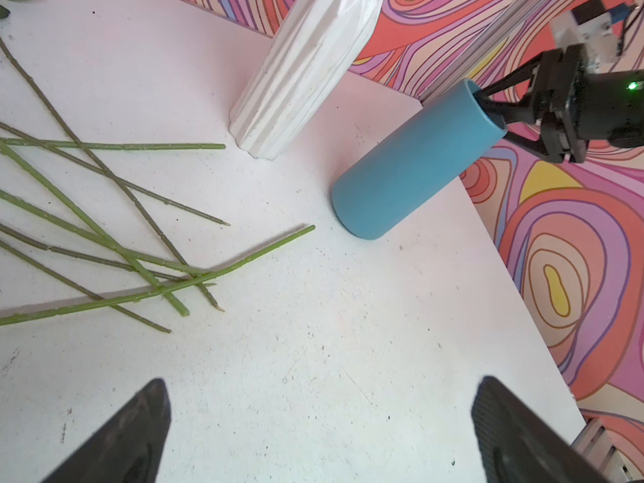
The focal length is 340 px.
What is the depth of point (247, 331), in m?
0.318
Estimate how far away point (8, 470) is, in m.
0.194
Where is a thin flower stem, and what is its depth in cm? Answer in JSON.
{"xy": [143, 295], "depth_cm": 27.1}
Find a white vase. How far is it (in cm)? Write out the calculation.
Position in the image: (327, 26)
Opposite edges: (280, 26), (346, 70)
Apparent size = sqrt((346 - 280)^2 + (70 - 26)^2) = 79 px
Real size: about 7.8 cm
Depth = focal length * real size / apparent size = 340 * 7.8 / 79 = 33.6 cm
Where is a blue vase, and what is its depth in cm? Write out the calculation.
Position in the image: (450, 133)
Opposite edges: (342, 224), (479, 107)
Apparent size = sqrt((479 - 342)^2 + (224 - 107)^2) = 180 px
Real size: about 20.8 cm
Depth = focal length * real size / apparent size = 340 * 20.8 / 180 = 39.3 cm
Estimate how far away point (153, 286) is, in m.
0.287
